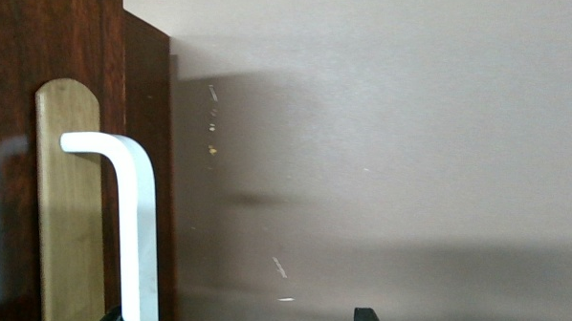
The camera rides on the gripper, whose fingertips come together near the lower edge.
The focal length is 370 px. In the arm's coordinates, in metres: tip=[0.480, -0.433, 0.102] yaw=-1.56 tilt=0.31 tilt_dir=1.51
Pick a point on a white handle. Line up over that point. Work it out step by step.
White handle: pixel (130, 161)
Going straight down, the gripper lands at: (301, 251)
Offset right in the image ≈ -0.029 m
Offset up in the image ≈ 0.070 m
Image right, in the arm's axes = (cos(yaw), sin(yaw)) = (cos(-1.56), sin(-1.56)) = (0.011, -1.000)
Image up, in the arm's axes = (-sin(yaw), cos(yaw)) = (1.000, 0.011)
Move = offset right × image right + offset up × image up = -0.029 × (0.011, -1.000) + 0.070 × (1.000, 0.011) = (0.070, 0.030) m
Target = tip + move = (0.480, -0.433) + (0.070, 0.030) = (0.550, -0.403) m
Distance to move = √(0.070² + 0.030²) = 0.076 m
Already lined up (within 0.02 m)? 0.076 ≥ 0.02, so no
